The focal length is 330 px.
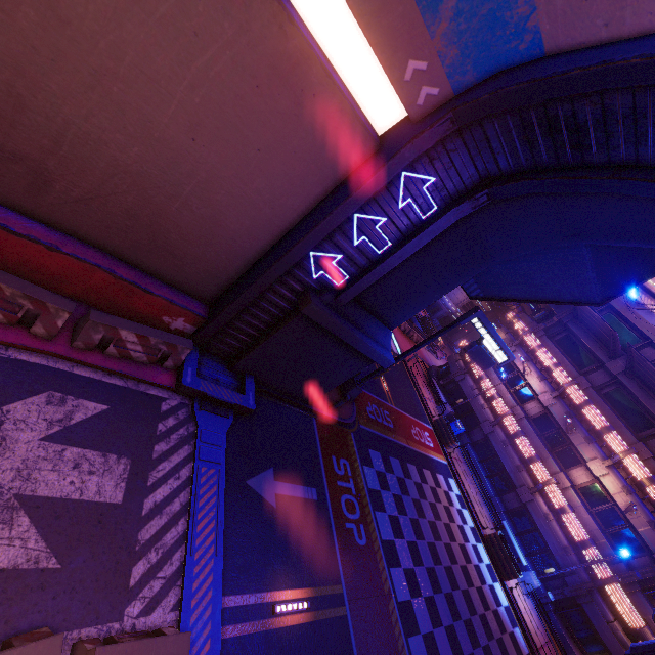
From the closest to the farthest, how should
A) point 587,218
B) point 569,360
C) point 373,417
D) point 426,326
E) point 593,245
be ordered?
point 587,218, point 593,245, point 373,417, point 569,360, point 426,326

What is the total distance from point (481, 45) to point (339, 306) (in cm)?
628

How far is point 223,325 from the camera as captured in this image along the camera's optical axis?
9414 mm

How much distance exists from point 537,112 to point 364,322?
6468mm

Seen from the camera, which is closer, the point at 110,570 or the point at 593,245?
the point at 110,570

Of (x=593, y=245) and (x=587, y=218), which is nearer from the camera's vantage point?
(x=587, y=218)

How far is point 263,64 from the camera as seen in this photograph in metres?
5.93

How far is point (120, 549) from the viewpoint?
604cm

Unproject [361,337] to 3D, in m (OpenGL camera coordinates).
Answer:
(1.08, -0.31, -10.33)

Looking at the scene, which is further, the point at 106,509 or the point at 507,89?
the point at 106,509

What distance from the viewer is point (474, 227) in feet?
29.3

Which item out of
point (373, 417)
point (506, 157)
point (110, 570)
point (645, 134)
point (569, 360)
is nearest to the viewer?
point (645, 134)

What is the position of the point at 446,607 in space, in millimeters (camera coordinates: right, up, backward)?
(4693, -11017, -12891)

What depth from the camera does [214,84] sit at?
5973mm

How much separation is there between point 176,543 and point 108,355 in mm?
4484

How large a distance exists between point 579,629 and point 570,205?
24.9m

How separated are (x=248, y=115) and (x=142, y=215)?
128 inches

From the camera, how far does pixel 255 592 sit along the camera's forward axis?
7484 mm

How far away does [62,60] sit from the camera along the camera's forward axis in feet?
17.1

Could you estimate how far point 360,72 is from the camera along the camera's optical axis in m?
6.58

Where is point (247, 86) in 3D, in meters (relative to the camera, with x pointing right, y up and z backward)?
(-1.50, 4.50, -6.11)

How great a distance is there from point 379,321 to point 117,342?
293 inches

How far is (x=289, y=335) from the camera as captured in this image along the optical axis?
9984 mm
